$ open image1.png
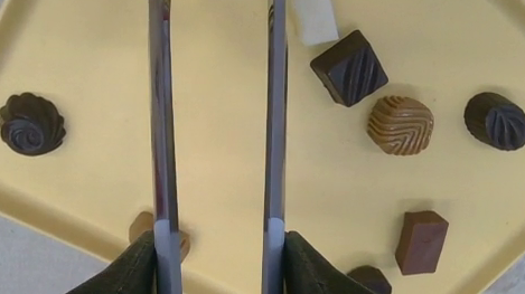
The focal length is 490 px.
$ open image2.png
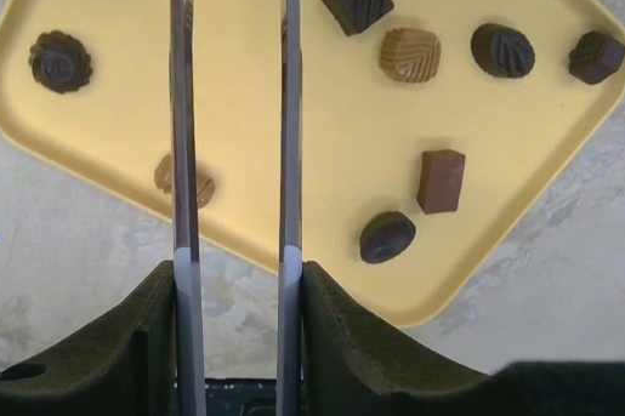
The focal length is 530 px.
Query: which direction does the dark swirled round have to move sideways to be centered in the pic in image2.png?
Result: right
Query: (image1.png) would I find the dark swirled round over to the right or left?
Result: right
